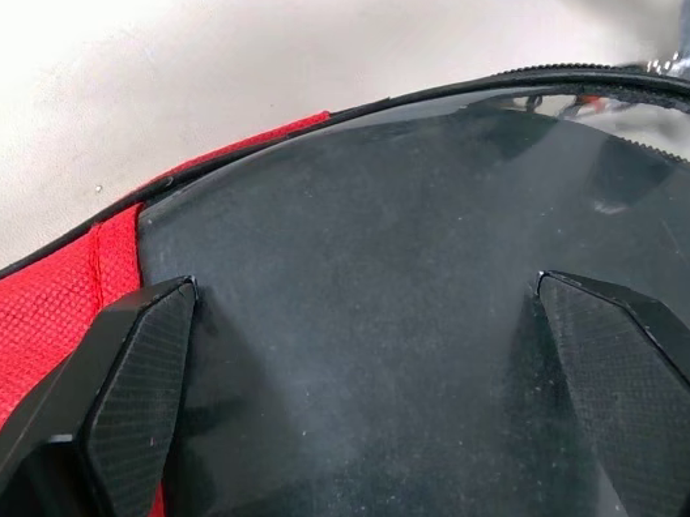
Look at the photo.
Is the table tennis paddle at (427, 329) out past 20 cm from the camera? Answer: No
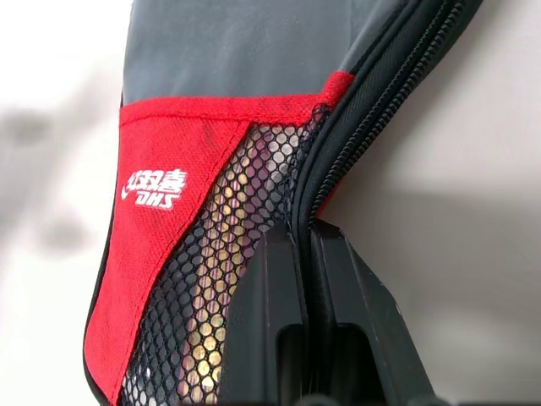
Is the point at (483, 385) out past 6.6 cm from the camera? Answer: Yes
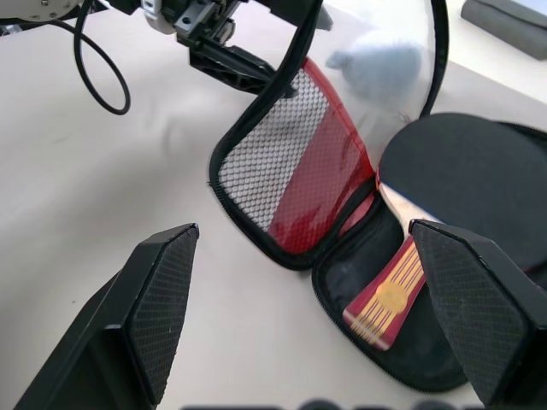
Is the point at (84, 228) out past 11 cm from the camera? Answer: Yes
